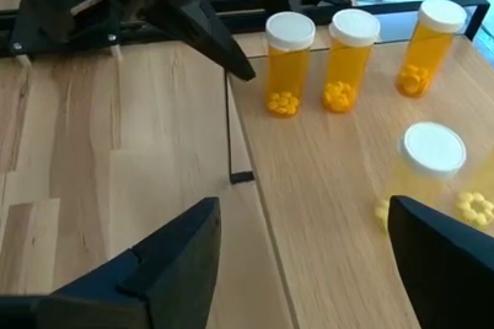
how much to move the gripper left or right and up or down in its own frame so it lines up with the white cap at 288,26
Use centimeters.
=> left 0.3, up 4.0
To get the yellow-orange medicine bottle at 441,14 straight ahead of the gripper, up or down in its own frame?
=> up
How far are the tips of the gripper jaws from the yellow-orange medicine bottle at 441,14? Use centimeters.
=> 17.7
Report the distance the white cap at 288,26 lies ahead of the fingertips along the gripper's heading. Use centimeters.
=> 12.9
